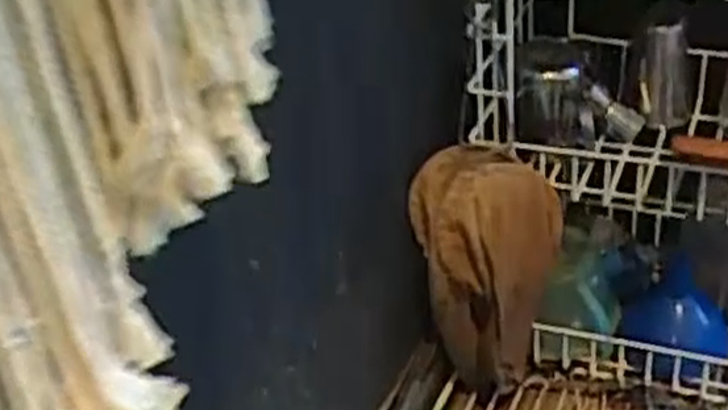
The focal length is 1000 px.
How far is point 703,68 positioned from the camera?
91.0cm

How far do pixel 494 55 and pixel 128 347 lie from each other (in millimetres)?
500

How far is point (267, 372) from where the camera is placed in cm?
65.4

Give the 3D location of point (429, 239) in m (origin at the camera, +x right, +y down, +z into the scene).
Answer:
(0.054, 0.029, 0.822)

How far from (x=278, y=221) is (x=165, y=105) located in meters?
0.228

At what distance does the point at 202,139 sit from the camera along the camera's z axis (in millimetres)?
382

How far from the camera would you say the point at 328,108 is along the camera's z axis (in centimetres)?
103.4

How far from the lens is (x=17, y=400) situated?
0.354 metres

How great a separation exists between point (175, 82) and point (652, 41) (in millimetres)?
635

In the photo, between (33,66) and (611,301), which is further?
(611,301)

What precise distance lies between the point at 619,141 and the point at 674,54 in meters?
0.094

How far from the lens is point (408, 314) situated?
81.8cm

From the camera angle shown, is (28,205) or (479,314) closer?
(28,205)

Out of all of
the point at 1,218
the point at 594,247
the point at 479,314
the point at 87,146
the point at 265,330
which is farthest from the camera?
the point at 594,247

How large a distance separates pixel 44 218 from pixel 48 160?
0.063 ft

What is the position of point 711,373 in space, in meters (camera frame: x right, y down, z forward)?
(0.311, 0.152, 0.879)

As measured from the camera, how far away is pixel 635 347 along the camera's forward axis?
0.869 m

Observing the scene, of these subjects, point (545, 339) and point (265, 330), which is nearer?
point (265, 330)

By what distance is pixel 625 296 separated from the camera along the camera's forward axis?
938 millimetres

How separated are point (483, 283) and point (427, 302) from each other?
55 mm

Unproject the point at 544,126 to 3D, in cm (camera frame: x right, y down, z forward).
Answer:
(16.4, -7.1, 90.1)

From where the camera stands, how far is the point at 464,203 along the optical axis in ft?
2.637

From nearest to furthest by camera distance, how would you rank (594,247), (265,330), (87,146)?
(87,146)
(265,330)
(594,247)
